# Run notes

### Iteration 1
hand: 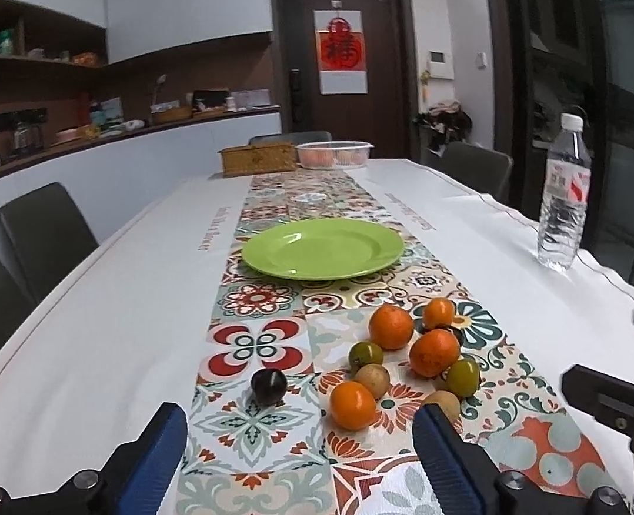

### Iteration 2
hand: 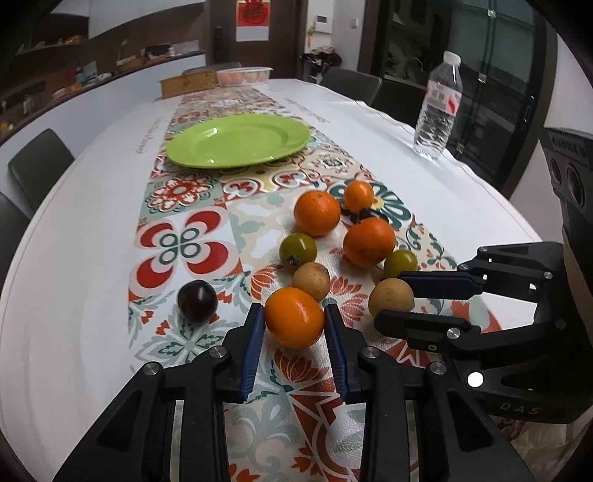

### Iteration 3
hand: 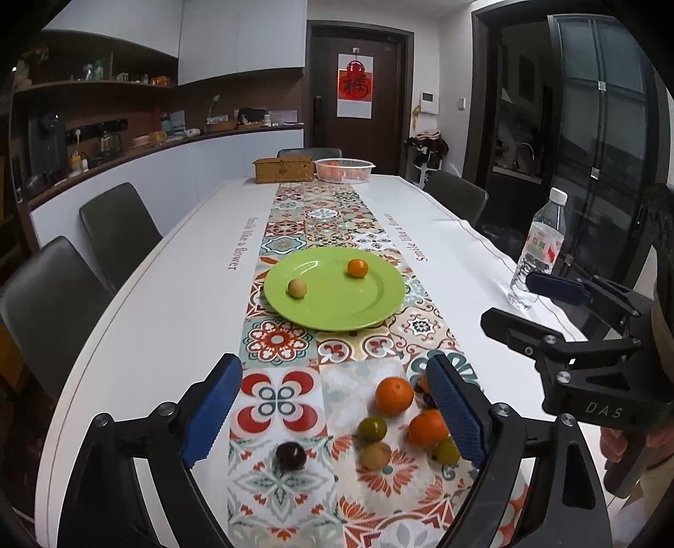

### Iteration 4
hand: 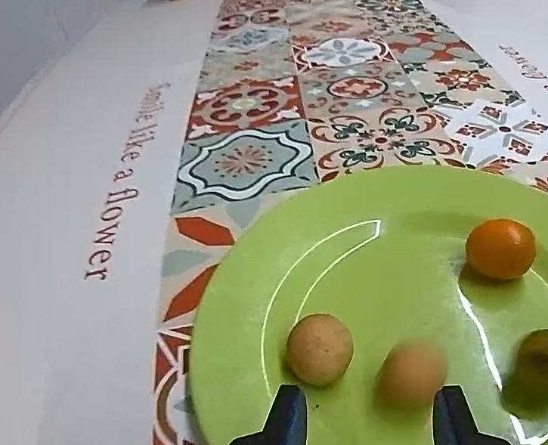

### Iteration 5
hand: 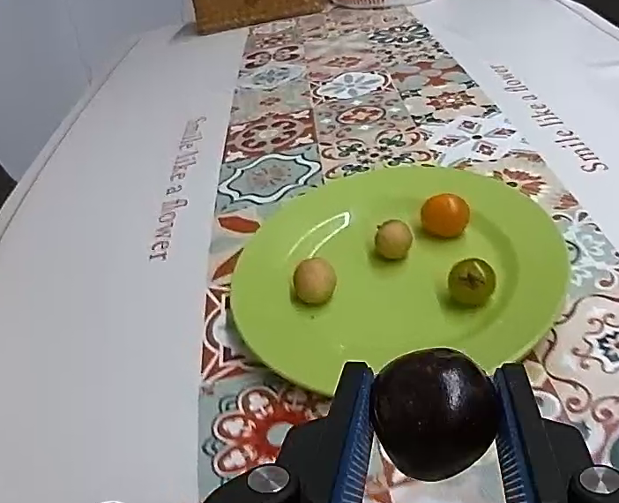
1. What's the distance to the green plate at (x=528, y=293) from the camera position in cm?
From the lens, the green plate at (x=528, y=293) is about 29.9 centimetres away.
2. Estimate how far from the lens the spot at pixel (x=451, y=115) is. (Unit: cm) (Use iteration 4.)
The depth at the spot at pixel (x=451, y=115) is 34.0 centimetres.
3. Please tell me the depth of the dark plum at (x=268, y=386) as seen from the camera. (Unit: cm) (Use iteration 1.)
The range from the camera to the dark plum at (x=268, y=386) is 24.2 centimetres.
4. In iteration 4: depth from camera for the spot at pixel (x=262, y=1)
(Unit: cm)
The z-distance from the camera to the spot at pixel (x=262, y=1) is 67.4 centimetres.
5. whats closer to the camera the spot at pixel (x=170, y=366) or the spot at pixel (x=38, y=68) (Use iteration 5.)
Comparing the spot at pixel (x=170, y=366) and the spot at pixel (x=38, y=68), the smaller distance from the camera belongs to the spot at pixel (x=170, y=366).
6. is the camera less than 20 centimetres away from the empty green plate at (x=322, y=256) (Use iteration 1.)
No
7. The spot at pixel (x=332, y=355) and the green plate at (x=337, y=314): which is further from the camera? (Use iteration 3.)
Seen from the camera, of the spot at pixel (x=332, y=355) and the green plate at (x=337, y=314) the further one is the green plate at (x=337, y=314).
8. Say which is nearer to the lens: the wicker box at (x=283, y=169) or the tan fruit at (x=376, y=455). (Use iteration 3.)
Of the wicker box at (x=283, y=169) and the tan fruit at (x=376, y=455), the lower depth value goes to the tan fruit.
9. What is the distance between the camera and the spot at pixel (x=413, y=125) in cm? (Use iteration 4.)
The z-distance from the camera to the spot at pixel (x=413, y=125) is 33.4 centimetres.
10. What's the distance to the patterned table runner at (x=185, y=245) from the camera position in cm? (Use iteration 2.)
The camera's distance to the patterned table runner at (x=185, y=245) comes out to 18.0 centimetres.
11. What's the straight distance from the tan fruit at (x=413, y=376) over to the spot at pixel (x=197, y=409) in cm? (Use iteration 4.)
The straight-line distance between the tan fruit at (x=413, y=376) and the spot at pixel (x=197, y=409) is 8.4 centimetres.
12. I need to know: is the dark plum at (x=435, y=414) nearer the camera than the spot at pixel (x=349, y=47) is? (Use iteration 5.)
Yes
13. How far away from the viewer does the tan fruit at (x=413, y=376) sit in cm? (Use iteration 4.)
The distance from the camera to the tan fruit at (x=413, y=376) is 15.9 centimetres.
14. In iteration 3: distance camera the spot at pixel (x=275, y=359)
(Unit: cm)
Looking through the camera, the spot at pixel (x=275, y=359) is about 29.5 centimetres away.
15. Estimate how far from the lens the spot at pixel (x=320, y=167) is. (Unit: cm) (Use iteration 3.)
From where the picture was taken, the spot at pixel (x=320, y=167) is about 101.0 centimetres away.
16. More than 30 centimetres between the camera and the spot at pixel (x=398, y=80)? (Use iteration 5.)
Yes
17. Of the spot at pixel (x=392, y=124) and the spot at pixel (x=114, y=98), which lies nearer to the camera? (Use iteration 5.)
Of the spot at pixel (x=392, y=124) and the spot at pixel (x=114, y=98), the shallower in depth is the spot at pixel (x=392, y=124).
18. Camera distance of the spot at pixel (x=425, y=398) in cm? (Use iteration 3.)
The spot at pixel (x=425, y=398) lies at roughly 25.3 centimetres from the camera.
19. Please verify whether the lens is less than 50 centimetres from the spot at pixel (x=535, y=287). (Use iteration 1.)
Yes
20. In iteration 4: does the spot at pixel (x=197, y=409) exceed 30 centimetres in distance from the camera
No
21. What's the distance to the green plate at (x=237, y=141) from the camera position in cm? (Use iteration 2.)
Measured from the camera, the green plate at (x=237, y=141) is 31.1 centimetres away.
